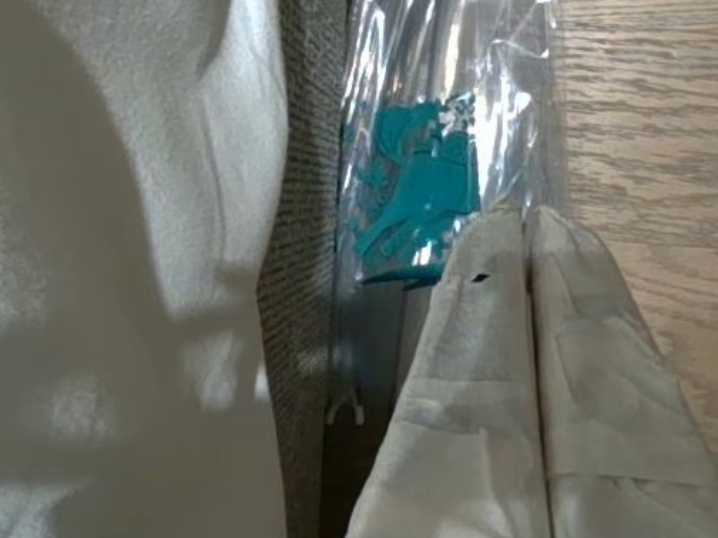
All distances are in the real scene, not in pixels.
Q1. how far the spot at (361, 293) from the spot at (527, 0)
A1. Approx. 0.193 metres

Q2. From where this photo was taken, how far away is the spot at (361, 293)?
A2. Approx. 0.492 metres

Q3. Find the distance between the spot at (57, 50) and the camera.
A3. Approx. 0.151 metres

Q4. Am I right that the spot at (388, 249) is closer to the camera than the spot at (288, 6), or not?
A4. Nope

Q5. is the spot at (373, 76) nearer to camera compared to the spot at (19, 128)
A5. Nope

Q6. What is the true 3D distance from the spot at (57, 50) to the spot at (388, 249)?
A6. Approx. 0.342 metres

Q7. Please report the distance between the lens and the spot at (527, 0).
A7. Approx. 0.522 metres

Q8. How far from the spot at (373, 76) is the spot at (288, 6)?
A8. Approx. 0.205 metres

